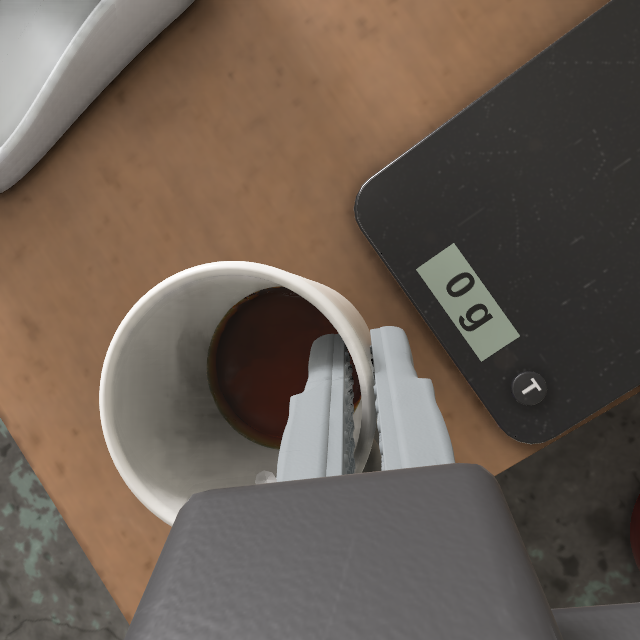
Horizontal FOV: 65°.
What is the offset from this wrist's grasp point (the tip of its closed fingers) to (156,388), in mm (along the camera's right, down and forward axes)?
(-69, 12, 4)

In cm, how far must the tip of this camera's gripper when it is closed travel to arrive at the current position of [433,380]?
13.4

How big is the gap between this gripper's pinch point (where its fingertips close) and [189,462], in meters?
0.07

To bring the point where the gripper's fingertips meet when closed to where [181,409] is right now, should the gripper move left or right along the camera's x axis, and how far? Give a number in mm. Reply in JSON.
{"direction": "left", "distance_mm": 65}

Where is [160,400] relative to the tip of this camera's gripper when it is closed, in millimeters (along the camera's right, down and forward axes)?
(-69, 17, 6)

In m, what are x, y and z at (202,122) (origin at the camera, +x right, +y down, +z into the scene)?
(-0.070, -0.117, 0.300)

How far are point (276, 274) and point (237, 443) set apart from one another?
97 mm

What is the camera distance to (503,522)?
0.134 feet

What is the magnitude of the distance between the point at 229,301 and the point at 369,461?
0.09 meters

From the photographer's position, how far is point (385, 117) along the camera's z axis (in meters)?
0.29

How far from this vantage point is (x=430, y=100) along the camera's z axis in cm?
28.3

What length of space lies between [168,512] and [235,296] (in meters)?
0.09

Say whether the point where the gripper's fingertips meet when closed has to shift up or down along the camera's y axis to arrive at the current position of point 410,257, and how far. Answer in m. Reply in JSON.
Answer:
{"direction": "up", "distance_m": 0.045}

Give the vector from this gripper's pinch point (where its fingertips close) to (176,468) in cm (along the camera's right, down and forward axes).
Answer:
(-6.0, 3.7, -0.4)

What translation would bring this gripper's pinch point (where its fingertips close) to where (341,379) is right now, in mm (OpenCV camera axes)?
(-8, 5, -32)

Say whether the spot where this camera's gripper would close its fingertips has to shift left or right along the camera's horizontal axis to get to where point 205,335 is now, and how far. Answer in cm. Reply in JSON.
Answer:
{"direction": "left", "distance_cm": 6.1}

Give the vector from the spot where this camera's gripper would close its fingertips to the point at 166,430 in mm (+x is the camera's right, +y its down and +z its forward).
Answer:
(-66, 27, 4)

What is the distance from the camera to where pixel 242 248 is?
0.984ft

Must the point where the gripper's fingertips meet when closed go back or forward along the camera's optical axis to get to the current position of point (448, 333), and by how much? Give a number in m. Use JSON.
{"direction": "forward", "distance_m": 0.102}

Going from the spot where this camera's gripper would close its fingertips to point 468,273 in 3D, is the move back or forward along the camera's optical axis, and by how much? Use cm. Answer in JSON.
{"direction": "forward", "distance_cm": 9.9}
